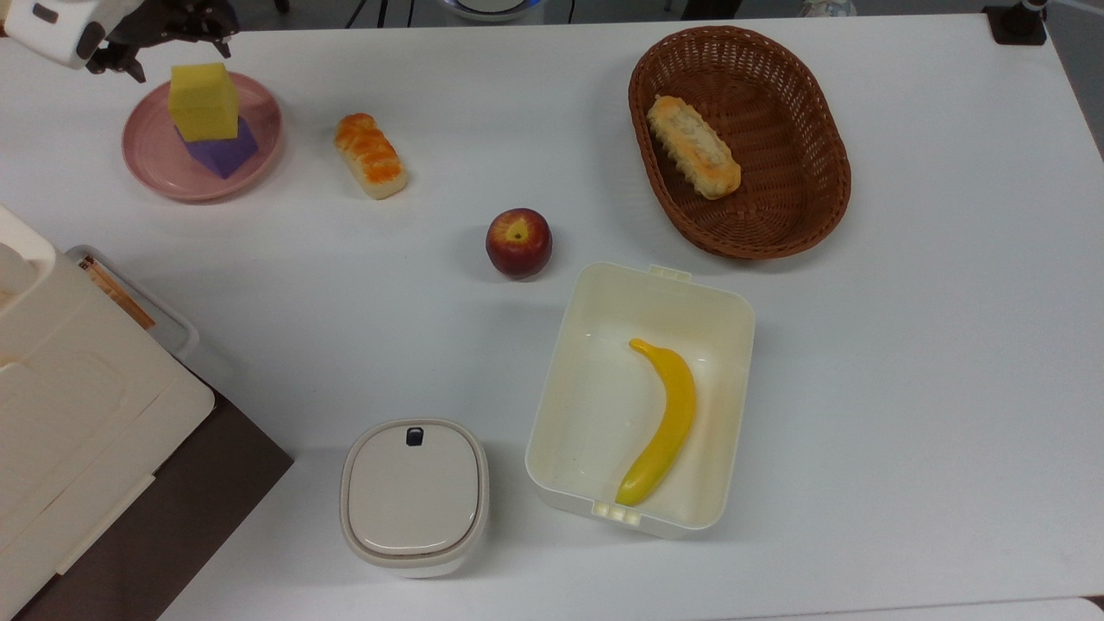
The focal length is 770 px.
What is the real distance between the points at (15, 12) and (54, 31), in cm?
3.4
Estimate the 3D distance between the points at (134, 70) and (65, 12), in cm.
18.4
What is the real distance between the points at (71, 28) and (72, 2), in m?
0.020
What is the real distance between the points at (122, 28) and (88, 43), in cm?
5.3
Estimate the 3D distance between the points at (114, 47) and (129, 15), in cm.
13.0
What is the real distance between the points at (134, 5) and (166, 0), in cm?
5.2
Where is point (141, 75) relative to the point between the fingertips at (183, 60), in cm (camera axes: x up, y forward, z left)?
-2.0, -1.6, 3.7
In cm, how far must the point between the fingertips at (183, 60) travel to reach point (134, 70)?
5.1
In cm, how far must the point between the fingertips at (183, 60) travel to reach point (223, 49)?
5.3
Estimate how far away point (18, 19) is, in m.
0.615
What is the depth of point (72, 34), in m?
0.615
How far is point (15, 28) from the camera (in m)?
0.616
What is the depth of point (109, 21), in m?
0.636
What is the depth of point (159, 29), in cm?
70.0
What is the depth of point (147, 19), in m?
0.679
